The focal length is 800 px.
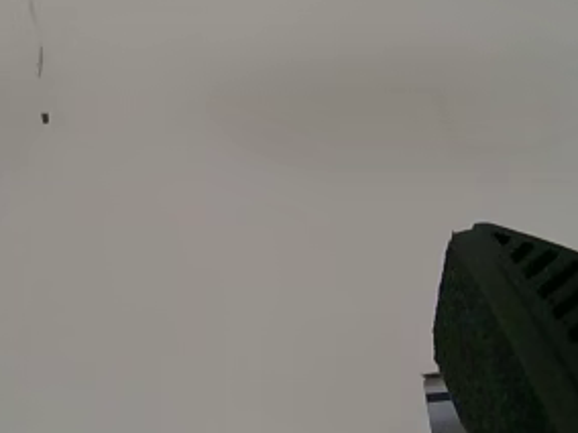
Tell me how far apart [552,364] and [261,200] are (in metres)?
0.34

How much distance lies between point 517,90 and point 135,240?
246 millimetres

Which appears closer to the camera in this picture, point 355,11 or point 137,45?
point 137,45

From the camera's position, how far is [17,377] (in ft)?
1.22

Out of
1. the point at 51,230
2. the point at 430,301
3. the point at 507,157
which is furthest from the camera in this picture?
the point at 507,157

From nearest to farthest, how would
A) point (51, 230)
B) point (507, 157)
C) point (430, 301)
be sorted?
point (51, 230) → point (430, 301) → point (507, 157)

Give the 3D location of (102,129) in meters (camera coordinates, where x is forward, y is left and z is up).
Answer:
(0.423, 0.101, 0.048)

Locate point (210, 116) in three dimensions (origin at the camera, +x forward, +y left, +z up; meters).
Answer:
(0.439, 0.044, 0.056)

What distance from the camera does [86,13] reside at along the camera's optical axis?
444mm

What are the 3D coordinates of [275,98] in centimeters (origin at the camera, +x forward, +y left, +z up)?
(45.1, 0.8, 6.7)

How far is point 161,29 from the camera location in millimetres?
450

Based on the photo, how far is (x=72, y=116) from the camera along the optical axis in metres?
0.42

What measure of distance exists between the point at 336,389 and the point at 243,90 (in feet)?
0.56

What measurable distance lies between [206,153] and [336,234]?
83 mm

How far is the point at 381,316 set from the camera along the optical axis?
422 mm

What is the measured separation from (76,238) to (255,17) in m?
0.17

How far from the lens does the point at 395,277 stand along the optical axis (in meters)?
0.43

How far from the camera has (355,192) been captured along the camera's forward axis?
44.3cm

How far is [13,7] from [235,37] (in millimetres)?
129

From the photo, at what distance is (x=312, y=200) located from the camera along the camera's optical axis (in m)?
0.43

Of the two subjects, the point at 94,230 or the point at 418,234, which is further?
the point at 418,234

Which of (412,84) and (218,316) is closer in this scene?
(218,316)

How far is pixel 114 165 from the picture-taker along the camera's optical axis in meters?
0.42
